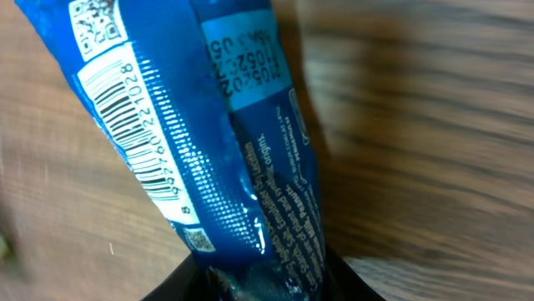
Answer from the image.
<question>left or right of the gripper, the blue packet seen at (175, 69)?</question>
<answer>Left.</answer>
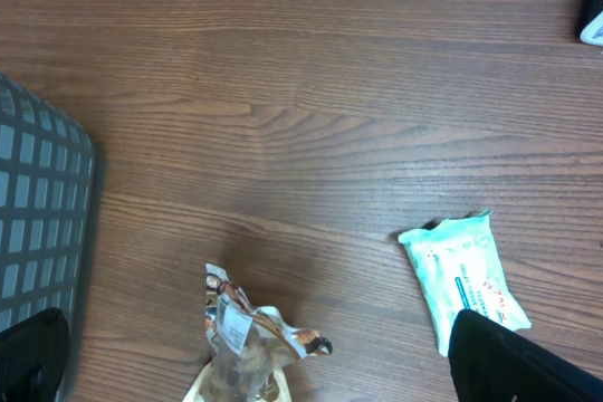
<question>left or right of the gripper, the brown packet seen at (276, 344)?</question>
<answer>Right.</answer>
